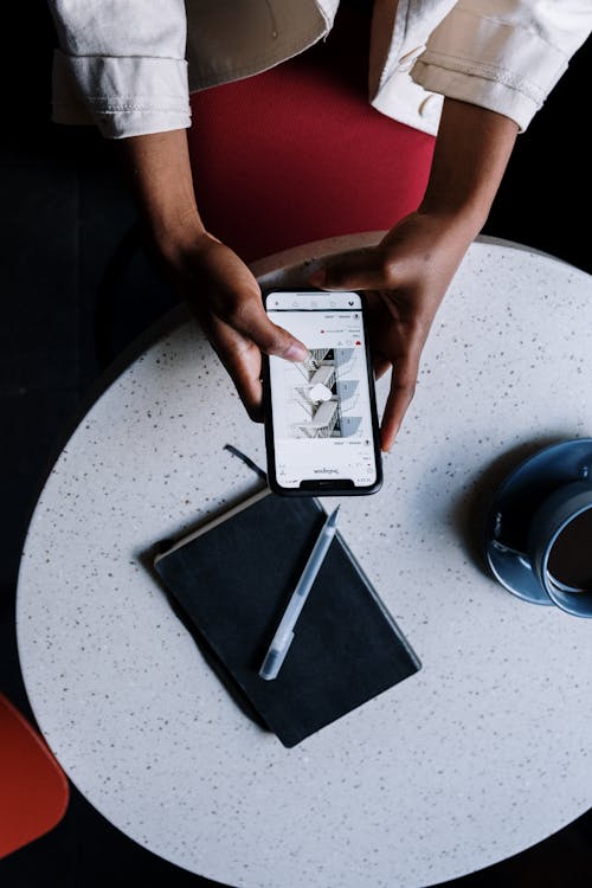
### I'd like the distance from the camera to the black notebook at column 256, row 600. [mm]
The camera is 1064 mm from the black notebook at column 256, row 600.

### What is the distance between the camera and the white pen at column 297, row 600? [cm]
Close to 106.1 cm.

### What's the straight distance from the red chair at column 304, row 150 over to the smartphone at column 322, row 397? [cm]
Estimated: 30.4 cm.

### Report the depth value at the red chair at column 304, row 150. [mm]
The red chair at column 304, row 150 sits about 1201 mm away.

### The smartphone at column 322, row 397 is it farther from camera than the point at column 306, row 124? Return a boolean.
false

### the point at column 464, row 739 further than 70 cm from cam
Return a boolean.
true

